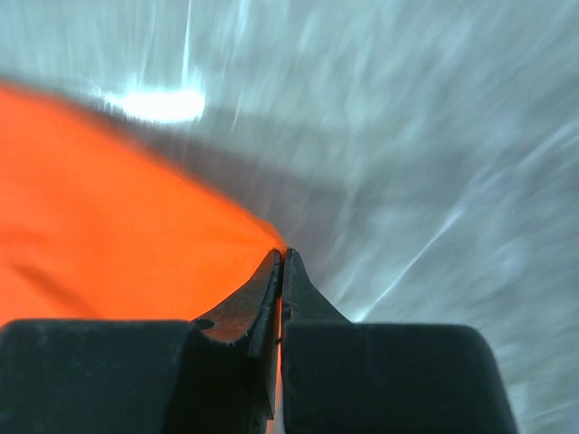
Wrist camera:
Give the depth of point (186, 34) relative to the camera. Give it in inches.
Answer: The depth is 7.4 inches.
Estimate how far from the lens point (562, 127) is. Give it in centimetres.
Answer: The camera is 19.8 centimetres from point (562, 127).
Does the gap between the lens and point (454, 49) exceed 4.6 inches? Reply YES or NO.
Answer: YES
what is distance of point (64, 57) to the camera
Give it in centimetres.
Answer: About 19.3 centimetres from the camera.
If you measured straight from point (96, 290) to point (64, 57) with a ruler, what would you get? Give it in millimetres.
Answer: Estimated: 141 millimetres.
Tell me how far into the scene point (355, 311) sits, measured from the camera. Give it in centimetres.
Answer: The depth is 23.5 centimetres.
